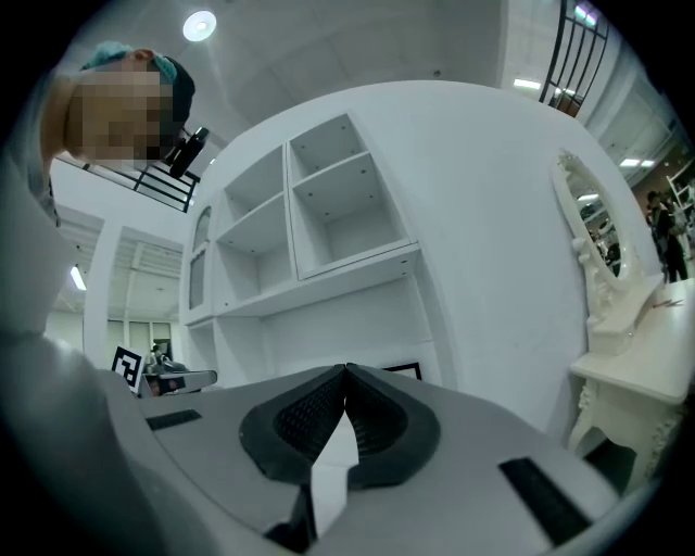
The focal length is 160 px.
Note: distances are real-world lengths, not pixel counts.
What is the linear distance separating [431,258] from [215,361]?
993 millimetres

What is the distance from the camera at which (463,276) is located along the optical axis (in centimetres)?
45.2

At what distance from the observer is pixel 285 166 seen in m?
0.498

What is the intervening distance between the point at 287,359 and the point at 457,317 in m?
0.688

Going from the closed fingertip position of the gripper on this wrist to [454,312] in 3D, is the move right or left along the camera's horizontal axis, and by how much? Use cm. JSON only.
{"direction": "right", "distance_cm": 32.6}

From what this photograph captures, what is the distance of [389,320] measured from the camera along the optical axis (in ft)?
1.807

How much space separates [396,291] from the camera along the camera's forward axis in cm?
55.7

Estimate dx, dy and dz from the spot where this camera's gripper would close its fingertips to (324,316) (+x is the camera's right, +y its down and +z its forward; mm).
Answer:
(-92, 82, 528)

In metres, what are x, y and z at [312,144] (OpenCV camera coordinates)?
(-0.157, -0.585, 0.570)

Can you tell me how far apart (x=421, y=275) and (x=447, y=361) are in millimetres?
212

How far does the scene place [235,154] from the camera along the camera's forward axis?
129.9cm

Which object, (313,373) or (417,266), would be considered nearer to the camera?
(313,373)

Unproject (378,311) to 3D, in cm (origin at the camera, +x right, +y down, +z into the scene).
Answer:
(10.3, 10.2, 56.9)

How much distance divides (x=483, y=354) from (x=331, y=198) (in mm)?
715

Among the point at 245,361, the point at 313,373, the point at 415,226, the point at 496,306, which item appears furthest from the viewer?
the point at 245,361

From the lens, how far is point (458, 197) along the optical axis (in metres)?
0.485

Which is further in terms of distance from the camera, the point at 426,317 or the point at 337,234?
the point at 337,234

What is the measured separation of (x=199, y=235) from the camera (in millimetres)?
650

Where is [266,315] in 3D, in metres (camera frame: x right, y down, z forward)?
(-0.395, 0.159, 0.728)

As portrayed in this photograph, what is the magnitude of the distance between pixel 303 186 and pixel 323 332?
528mm

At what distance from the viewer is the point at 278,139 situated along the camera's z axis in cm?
99.6

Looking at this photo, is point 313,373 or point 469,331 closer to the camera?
point 313,373

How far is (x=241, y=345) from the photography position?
1.865ft

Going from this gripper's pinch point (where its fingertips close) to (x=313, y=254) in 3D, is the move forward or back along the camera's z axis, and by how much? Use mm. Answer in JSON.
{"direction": "forward", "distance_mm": 373}

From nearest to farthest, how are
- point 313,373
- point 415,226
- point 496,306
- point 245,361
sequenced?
point 313,373, point 415,226, point 496,306, point 245,361

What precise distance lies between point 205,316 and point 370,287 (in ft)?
2.090

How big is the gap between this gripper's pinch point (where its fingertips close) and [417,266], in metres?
0.374
